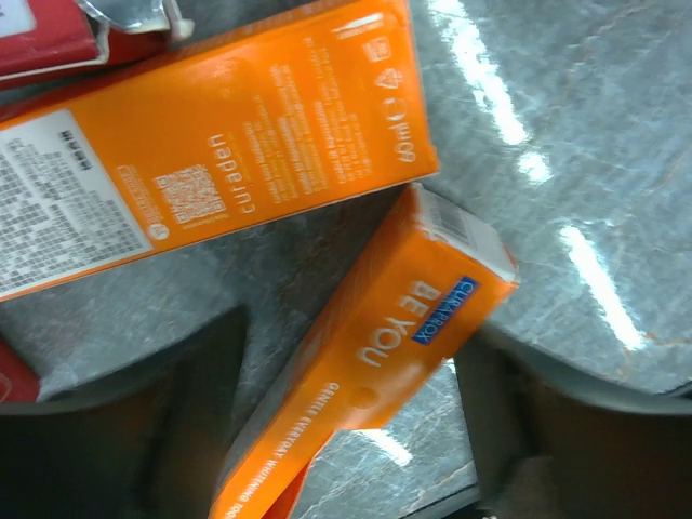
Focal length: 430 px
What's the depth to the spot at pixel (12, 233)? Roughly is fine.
~0.10 m
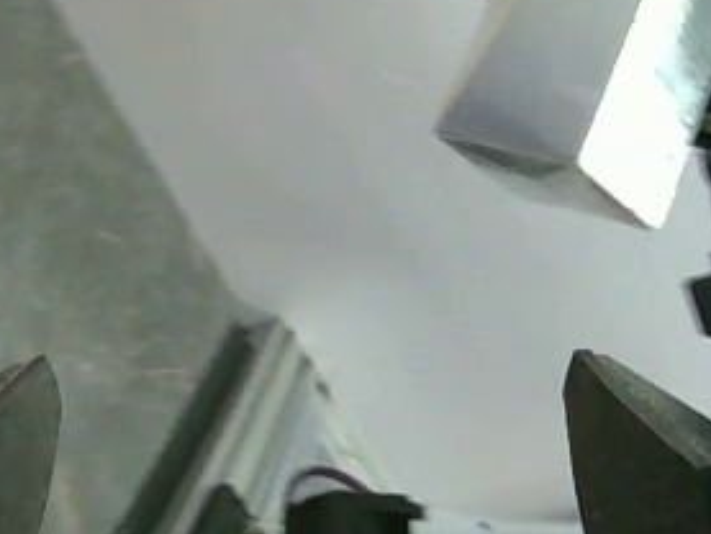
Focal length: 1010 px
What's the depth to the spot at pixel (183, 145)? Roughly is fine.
~0.79 m
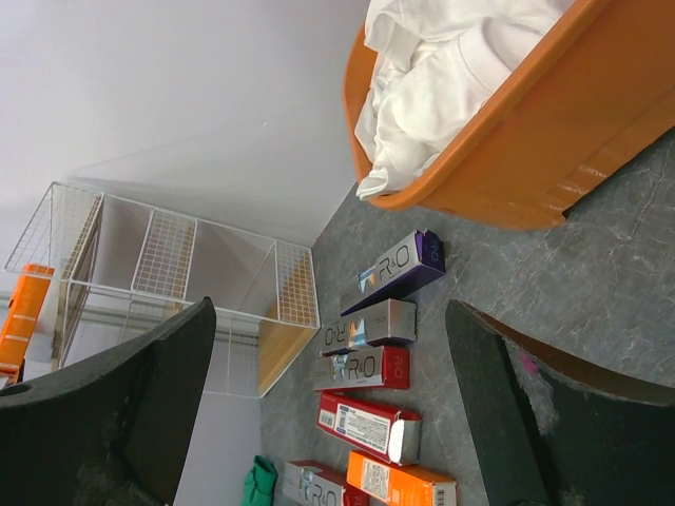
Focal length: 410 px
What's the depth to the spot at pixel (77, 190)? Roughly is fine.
~0.70 m
